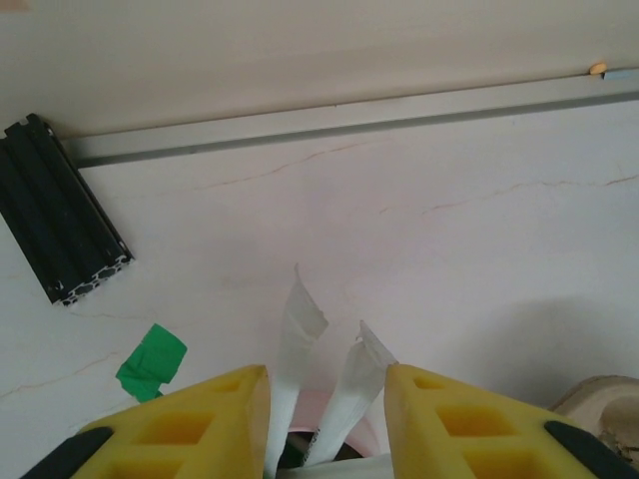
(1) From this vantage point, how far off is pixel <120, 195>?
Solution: Around 317 mm.
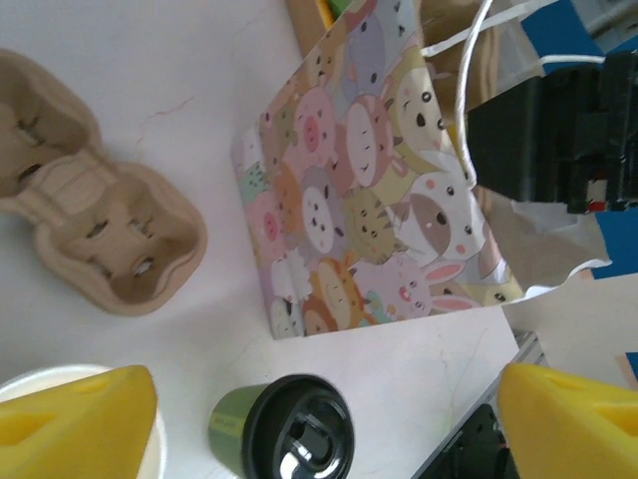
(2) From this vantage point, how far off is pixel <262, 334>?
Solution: Around 390 mm.
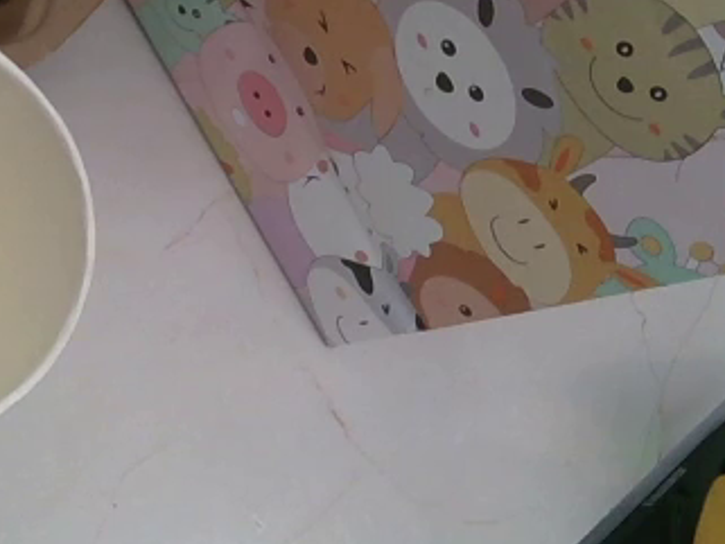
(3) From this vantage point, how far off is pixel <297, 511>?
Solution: Around 375 mm.
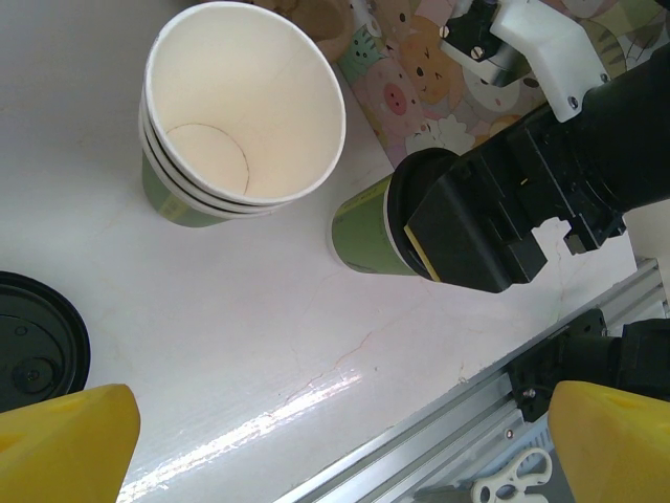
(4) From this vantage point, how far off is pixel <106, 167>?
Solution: Around 269 mm.
